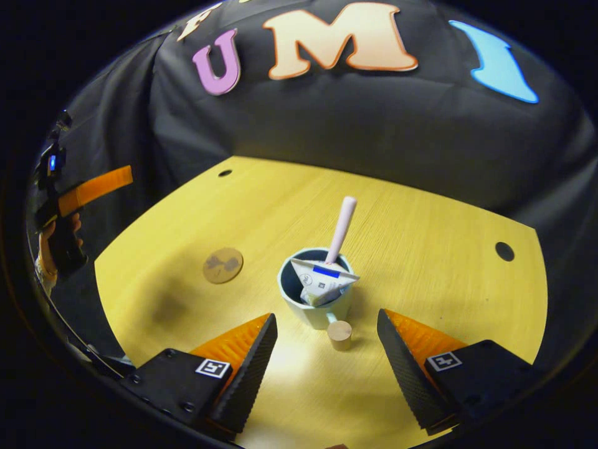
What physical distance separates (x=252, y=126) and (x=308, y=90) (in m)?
0.255

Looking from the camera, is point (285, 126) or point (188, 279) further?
point (285, 126)

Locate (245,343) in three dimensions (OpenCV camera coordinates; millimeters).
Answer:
(-35, 78, 95)

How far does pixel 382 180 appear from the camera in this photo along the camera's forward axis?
49.8 centimetres

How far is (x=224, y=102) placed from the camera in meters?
0.538

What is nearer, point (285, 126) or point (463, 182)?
point (463, 182)

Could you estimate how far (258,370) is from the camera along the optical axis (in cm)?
8.2

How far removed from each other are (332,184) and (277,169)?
22.5cm

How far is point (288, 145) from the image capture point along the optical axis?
585 mm

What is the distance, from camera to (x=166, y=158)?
0.857m

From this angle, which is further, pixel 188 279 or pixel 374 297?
pixel 188 279

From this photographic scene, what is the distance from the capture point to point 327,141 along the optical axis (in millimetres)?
507

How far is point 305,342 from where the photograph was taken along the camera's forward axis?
22.2cm

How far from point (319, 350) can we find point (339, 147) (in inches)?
20.57

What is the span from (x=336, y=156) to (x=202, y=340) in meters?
0.578

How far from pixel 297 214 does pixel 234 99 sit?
508mm

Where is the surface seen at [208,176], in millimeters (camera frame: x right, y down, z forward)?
(-354, -207, 695)

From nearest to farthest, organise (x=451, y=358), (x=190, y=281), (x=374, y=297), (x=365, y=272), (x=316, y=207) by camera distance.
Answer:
(x=451, y=358) < (x=374, y=297) < (x=365, y=272) < (x=190, y=281) < (x=316, y=207)

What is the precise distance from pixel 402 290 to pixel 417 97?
1.439ft

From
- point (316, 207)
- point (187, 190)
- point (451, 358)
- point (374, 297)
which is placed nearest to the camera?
point (451, 358)

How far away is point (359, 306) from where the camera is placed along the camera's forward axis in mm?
249

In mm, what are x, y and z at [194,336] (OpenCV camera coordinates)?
(-179, 201, 244)

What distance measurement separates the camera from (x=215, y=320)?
0.873 feet
